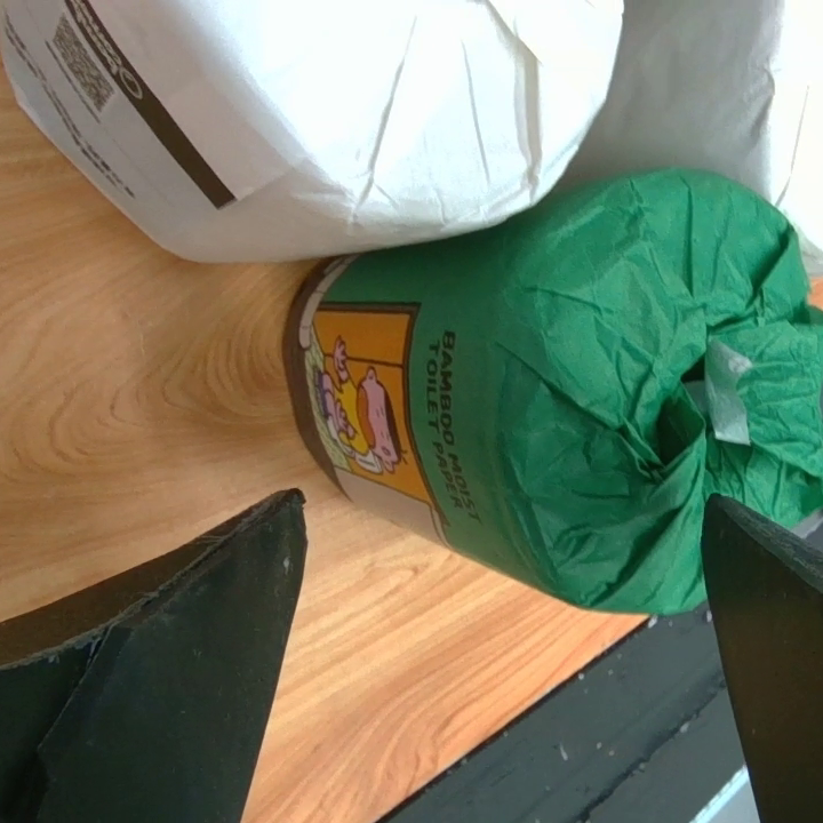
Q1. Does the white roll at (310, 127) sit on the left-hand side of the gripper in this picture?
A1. Yes.

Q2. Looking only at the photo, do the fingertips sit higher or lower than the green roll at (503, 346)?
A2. Lower.

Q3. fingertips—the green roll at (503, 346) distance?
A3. About 3.3 cm.

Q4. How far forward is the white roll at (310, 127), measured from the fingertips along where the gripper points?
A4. About 2.6 cm.

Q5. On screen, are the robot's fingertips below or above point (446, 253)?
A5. Below.

